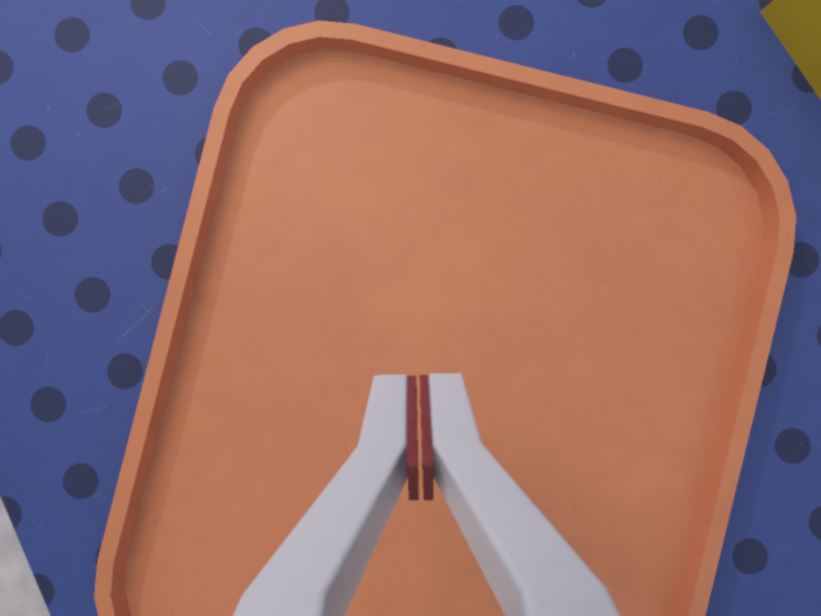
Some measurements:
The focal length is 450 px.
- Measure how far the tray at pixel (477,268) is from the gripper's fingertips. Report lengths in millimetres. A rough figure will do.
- Around 82 mm, I'd say.
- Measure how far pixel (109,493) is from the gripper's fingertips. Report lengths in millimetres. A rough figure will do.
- Around 162 mm, I'd say.
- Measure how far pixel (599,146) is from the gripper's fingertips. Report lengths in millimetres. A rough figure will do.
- Around 141 mm, I'd say.
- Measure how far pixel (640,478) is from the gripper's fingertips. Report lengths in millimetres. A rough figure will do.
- Around 127 mm, I'd say.
